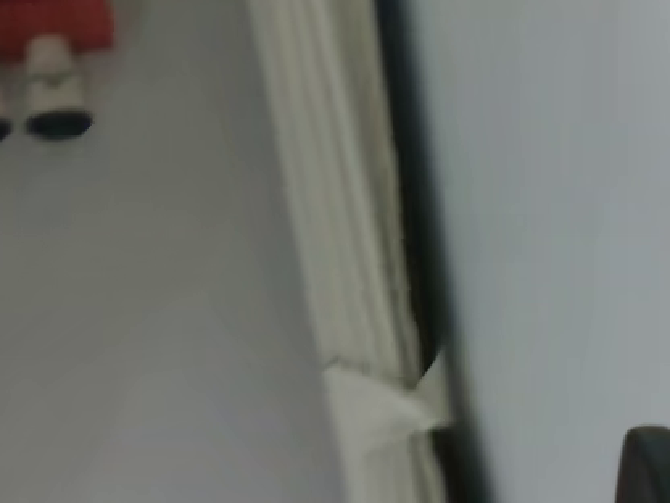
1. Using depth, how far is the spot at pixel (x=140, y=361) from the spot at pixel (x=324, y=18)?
0.61 m.
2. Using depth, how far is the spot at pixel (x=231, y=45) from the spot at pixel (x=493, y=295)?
0.66 m.
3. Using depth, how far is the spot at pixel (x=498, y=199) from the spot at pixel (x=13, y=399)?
0.81 m.
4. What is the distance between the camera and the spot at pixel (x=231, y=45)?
1.53 m.
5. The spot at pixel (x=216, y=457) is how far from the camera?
1.50 m.
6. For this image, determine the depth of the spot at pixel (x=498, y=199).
1.04 m.
